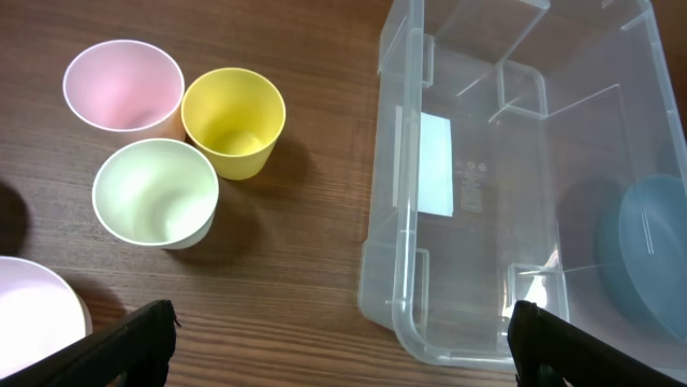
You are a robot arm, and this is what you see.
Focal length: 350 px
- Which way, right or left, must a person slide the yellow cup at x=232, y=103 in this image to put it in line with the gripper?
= right
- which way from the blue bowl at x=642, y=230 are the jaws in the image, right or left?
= left
